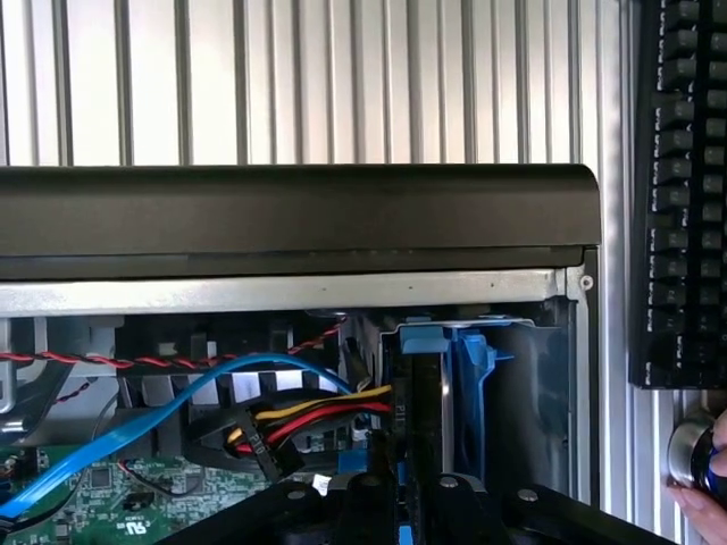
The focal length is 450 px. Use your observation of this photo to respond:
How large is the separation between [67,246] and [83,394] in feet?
0.65

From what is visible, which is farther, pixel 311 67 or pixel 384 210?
pixel 311 67

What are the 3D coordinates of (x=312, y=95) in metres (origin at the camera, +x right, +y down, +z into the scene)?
(-0.035, -0.128, 0.314)

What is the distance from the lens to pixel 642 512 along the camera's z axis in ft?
1.12

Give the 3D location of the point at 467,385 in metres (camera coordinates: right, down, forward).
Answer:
(0.046, 0.048, 0.197)

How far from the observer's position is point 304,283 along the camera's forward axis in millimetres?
145

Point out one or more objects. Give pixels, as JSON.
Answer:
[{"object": "disk", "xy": [456, 392]}]

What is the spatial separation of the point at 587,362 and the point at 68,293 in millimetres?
173

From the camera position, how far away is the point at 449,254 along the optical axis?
0.487 ft

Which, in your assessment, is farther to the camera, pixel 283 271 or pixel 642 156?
pixel 642 156

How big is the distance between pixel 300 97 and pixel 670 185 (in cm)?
26.5

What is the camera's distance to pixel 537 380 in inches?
7.63

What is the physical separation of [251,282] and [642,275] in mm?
295

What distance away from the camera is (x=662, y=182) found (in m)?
0.31

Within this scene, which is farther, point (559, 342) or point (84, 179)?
point (559, 342)

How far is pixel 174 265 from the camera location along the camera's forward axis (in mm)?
141

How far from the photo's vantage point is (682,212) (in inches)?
11.99

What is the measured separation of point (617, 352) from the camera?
33.7 cm
